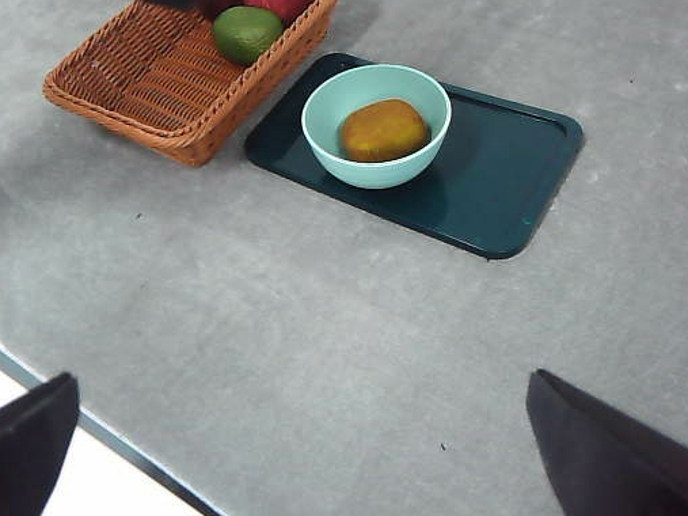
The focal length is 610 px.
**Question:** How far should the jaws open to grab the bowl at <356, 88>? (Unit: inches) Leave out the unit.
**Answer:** 4.7

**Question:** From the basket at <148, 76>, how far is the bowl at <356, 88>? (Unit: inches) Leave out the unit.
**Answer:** 9.4

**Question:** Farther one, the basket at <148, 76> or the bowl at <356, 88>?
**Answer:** basket

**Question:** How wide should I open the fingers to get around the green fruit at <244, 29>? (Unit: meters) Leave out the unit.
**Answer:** 0.059

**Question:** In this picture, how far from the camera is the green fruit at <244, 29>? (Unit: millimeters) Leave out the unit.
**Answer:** 590

